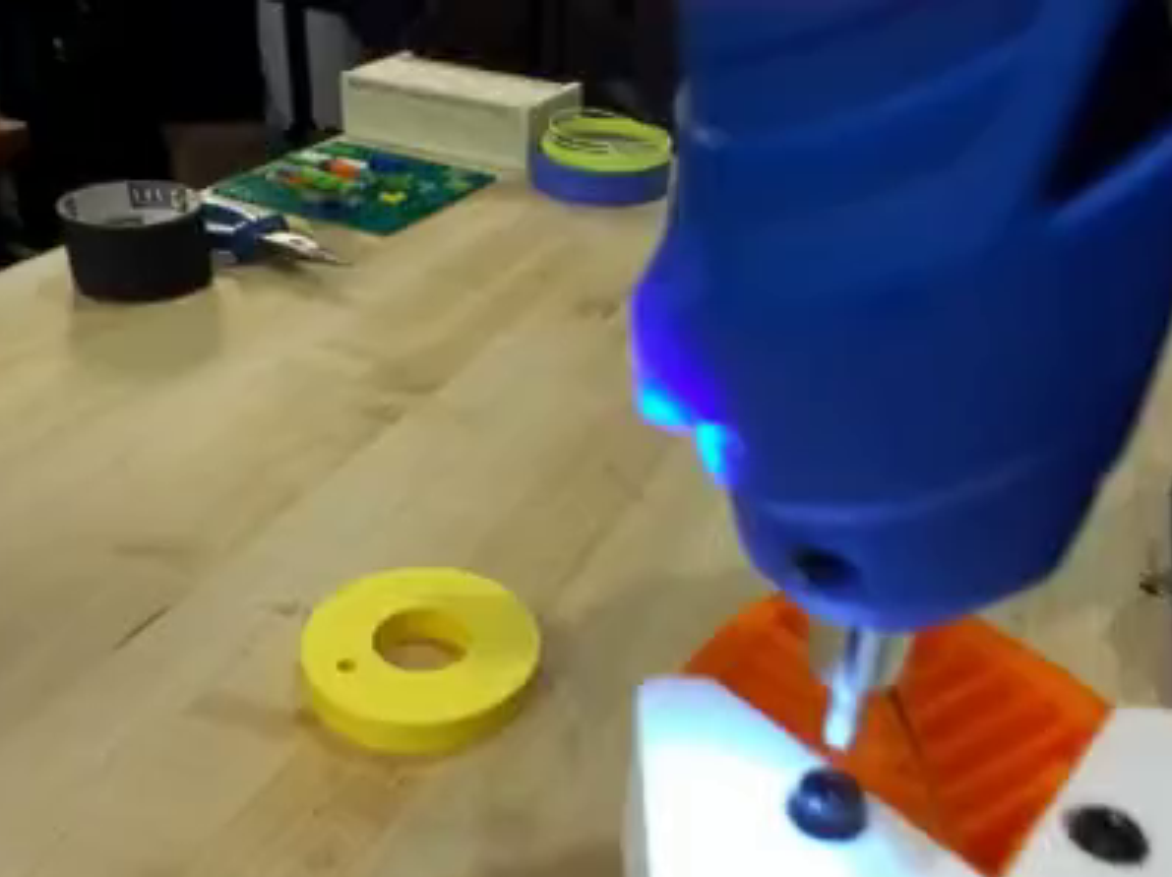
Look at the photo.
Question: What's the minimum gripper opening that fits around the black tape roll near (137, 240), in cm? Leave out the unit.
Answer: 8.3

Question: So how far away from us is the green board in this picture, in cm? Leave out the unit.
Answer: 85.1

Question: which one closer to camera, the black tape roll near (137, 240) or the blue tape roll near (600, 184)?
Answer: black tape roll

